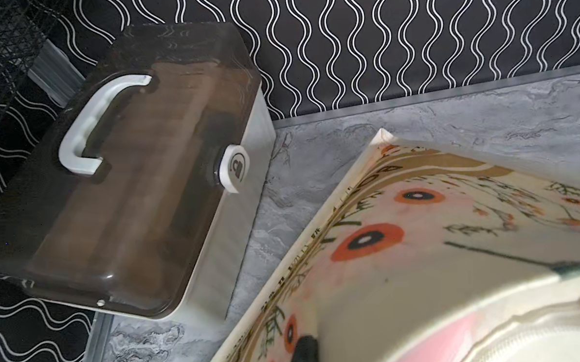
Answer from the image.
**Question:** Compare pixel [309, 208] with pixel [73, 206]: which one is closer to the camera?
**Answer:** Pixel [73, 206] is nearer.

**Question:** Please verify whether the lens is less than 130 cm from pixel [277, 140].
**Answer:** yes

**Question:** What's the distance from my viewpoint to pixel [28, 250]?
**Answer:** It's about 31 cm away.

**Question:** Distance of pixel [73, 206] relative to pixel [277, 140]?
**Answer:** Straight line: 33 cm.

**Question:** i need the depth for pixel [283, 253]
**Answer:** Roughly 48 cm.

